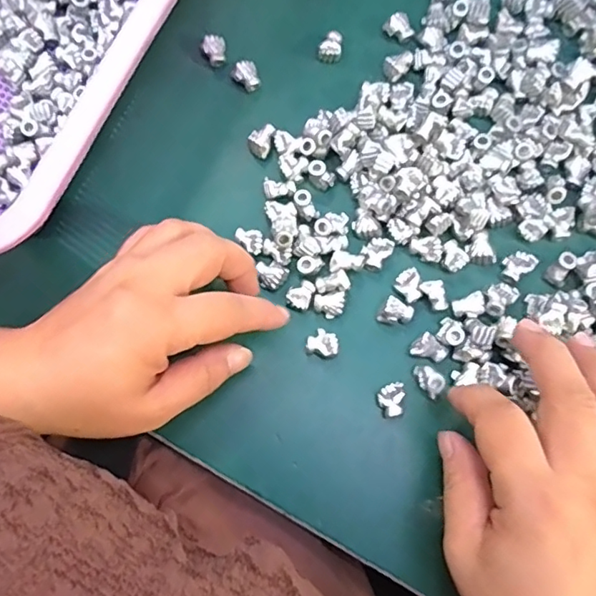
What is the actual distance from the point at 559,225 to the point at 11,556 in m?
0.301

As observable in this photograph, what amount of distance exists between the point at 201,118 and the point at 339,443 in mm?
208

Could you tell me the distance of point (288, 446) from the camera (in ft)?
0.918

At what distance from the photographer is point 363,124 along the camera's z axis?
0.308 m

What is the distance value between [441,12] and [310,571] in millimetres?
334

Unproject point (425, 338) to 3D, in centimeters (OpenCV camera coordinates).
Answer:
(6.7, 2.2, 28.6)

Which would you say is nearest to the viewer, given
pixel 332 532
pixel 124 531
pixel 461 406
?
pixel 124 531

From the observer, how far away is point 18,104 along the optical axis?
0.993ft

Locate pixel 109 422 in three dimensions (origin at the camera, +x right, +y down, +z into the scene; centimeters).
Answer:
(-8.4, 5.6, 23.2)

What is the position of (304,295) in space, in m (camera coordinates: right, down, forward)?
(0.003, -0.001, 0.294)

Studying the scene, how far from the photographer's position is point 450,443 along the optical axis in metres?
0.259

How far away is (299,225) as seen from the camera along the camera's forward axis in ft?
0.984

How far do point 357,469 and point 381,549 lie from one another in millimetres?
41

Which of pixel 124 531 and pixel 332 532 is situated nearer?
pixel 124 531

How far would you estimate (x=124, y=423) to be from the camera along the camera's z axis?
0.234m

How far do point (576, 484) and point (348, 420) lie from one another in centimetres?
11.0

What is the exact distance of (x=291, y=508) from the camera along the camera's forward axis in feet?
0.900

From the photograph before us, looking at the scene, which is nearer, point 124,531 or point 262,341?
point 124,531

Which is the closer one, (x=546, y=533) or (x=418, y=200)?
(x=546, y=533)

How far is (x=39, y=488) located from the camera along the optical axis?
0.176m

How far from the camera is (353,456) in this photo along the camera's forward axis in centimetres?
28.2

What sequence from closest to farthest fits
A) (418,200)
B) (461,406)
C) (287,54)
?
1. (461,406)
2. (418,200)
3. (287,54)

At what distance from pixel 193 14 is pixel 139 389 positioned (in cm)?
24.0
